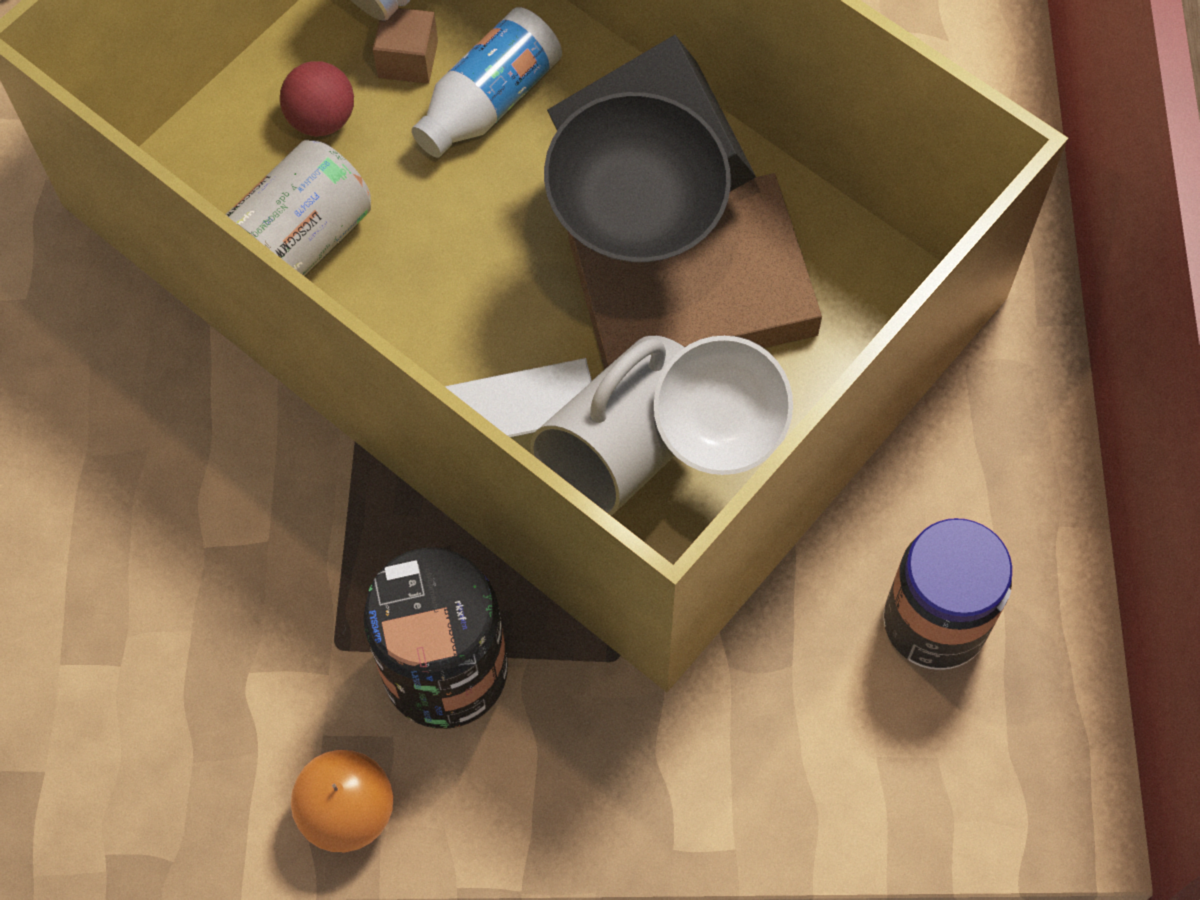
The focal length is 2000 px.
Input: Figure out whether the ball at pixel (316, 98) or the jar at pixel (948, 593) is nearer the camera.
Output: the jar
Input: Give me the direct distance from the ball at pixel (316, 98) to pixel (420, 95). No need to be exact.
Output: 10 centimeters
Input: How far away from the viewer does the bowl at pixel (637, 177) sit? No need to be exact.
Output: 140 centimeters
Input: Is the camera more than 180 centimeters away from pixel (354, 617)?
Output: no
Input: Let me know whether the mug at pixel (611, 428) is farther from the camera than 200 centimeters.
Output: no
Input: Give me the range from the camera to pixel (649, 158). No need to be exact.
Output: 141 centimeters
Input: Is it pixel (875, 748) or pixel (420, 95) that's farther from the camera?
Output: pixel (420, 95)
